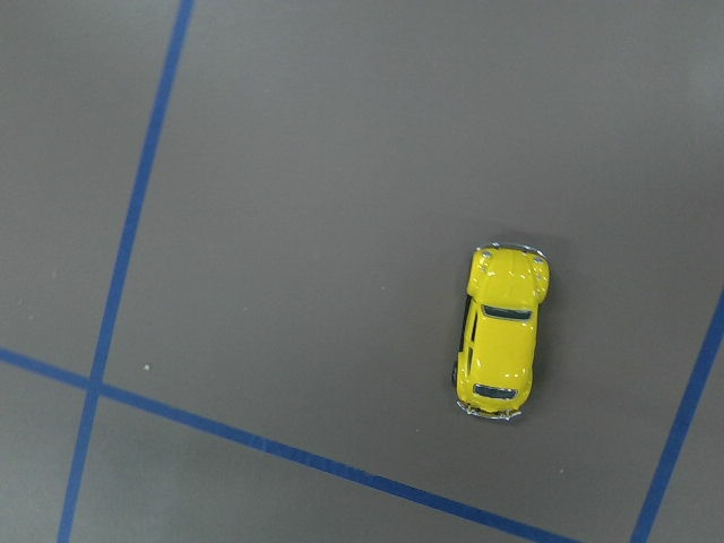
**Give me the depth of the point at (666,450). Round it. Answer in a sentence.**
The camera is separated from the point at (666,450) by 35 centimeters.

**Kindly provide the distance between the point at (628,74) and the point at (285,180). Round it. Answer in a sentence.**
Taking depth into account, the point at (628,74) and the point at (285,180) are 23 centimeters apart.

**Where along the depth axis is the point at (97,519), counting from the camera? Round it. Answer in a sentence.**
The distance between the lens and the point at (97,519) is 41 centimeters.

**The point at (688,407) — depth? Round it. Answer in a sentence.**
The distance from the camera to the point at (688,407) comes out to 34 centimeters.

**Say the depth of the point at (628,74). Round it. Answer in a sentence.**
In this image, the depth of the point at (628,74) is roughly 33 centimeters.

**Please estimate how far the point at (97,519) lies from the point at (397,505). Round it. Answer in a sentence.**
distance from the point at (97,519) to the point at (397,505) is roughly 23 centimeters

